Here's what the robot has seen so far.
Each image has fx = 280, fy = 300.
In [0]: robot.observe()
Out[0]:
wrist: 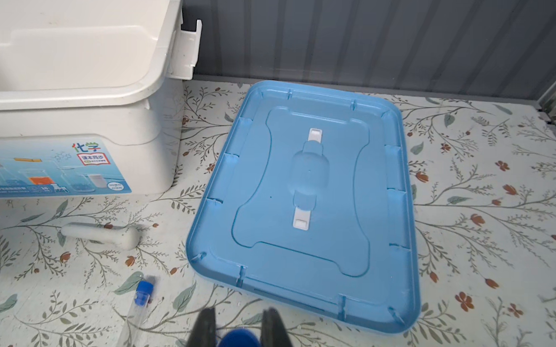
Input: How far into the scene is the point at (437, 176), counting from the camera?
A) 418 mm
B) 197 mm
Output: A
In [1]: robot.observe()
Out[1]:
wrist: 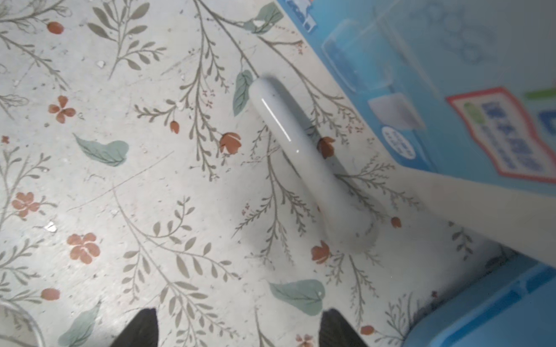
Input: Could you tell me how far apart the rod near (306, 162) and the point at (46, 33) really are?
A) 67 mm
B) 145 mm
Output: B
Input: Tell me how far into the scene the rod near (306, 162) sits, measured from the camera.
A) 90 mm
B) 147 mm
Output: B
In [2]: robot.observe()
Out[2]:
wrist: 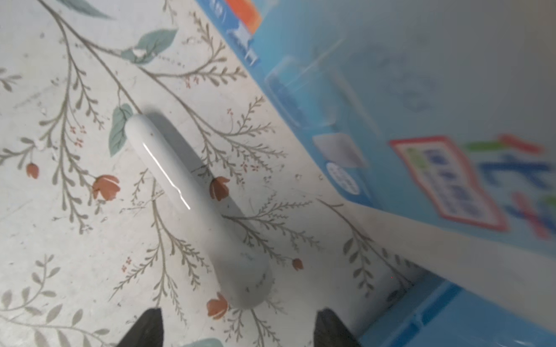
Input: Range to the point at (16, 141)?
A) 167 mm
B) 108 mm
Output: B
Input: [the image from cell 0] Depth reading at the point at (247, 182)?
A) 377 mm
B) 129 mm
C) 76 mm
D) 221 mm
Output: A
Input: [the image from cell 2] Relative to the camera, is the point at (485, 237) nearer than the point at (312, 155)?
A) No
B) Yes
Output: B
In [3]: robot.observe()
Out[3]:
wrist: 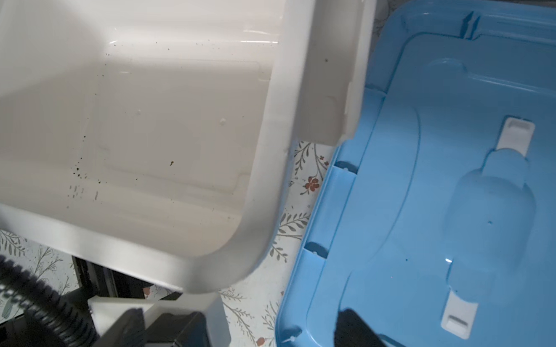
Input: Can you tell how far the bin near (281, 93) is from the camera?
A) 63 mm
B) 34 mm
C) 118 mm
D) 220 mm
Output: C
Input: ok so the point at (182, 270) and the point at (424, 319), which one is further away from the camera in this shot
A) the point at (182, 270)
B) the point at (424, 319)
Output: B
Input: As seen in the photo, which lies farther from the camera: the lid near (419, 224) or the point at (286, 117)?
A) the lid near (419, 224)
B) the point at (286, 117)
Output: A
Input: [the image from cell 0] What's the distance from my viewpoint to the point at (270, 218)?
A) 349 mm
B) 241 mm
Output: A
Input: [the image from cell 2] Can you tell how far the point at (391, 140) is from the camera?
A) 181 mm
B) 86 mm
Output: B
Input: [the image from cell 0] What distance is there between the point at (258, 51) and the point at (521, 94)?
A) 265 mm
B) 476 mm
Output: B
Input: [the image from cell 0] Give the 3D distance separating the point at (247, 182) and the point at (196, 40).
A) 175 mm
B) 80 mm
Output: A
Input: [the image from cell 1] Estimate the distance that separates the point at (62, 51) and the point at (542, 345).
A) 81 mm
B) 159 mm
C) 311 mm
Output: C
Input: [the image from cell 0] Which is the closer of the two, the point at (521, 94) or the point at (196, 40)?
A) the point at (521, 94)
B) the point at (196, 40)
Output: B
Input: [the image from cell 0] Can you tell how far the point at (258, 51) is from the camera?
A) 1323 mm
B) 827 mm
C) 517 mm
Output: C
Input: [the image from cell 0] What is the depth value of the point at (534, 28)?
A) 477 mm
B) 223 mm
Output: A
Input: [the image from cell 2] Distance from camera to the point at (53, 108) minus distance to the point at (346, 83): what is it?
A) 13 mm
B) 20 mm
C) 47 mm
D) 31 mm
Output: D
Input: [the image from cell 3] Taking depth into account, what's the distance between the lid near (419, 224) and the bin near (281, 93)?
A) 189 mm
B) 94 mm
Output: A
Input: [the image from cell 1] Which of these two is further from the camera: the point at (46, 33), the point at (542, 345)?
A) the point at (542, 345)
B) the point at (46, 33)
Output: A
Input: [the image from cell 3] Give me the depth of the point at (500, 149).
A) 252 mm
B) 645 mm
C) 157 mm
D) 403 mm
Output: A
